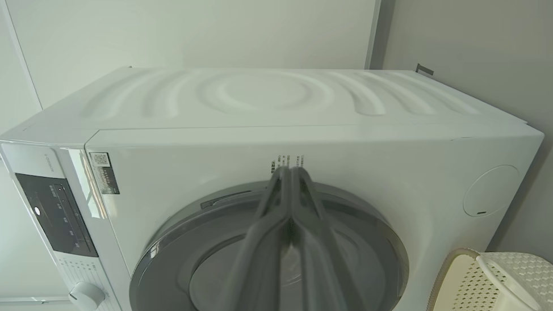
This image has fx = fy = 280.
distance camera the spot at (84, 241)
Round it. Answer: ~39 cm
For this image, determine the depth of the spot at (7, 301). Round it. Answer: ~118 cm
Does the camera see the spot at (318, 32) at a greater distance than the spot at (104, 139)? Answer: Yes
What is the true 3D distance from the spot at (307, 135) to the spot at (104, 139)? Round it. Answer: ~25 cm
What distance is the spot at (38, 205) from the camera at? Round it. Answer: ~36 cm
